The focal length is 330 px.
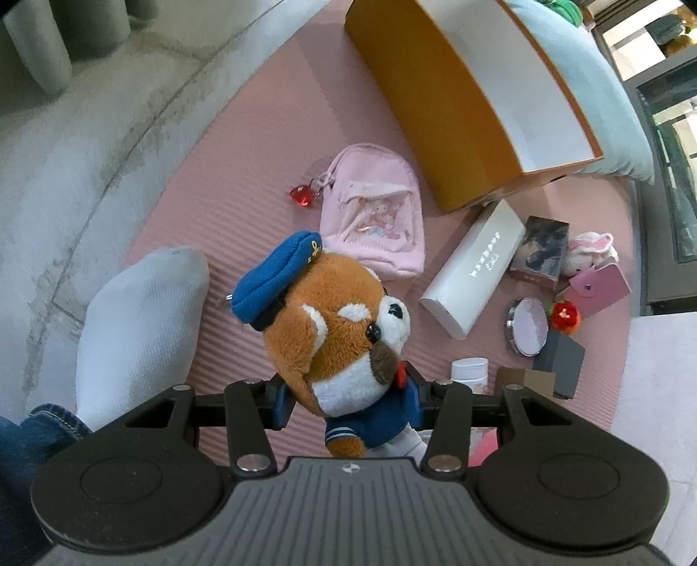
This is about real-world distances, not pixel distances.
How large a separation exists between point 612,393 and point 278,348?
626 mm

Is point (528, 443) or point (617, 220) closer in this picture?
point (528, 443)

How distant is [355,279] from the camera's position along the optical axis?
113 millimetres

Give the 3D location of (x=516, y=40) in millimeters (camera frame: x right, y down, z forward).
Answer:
(227, -348, 298)

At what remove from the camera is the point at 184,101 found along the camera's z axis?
251mm

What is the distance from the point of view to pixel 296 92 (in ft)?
0.947

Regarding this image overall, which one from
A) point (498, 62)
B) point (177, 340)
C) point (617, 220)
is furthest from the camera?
point (617, 220)

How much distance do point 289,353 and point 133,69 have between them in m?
0.373

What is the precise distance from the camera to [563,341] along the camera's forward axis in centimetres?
33.5

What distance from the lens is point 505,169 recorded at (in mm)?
236

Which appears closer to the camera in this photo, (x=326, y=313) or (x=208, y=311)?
(x=326, y=313)

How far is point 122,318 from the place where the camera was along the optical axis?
7.59 inches

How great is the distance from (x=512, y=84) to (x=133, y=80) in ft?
1.600

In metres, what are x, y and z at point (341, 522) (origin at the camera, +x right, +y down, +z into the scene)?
(-0.002, 0.039, 0.044)

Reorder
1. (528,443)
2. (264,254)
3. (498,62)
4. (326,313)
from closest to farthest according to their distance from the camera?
(528,443)
(326,313)
(264,254)
(498,62)

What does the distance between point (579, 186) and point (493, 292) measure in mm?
318

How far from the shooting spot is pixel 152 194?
9.43 inches

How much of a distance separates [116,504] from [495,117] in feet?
0.994

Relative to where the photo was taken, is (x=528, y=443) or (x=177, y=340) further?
(x=177, y=340)

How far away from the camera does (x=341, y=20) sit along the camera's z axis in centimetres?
31.6

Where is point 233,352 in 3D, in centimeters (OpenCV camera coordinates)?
(-9.8, 5.0, 25.2)

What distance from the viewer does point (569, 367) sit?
33.4 cm

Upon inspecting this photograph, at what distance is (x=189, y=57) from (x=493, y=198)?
375mm
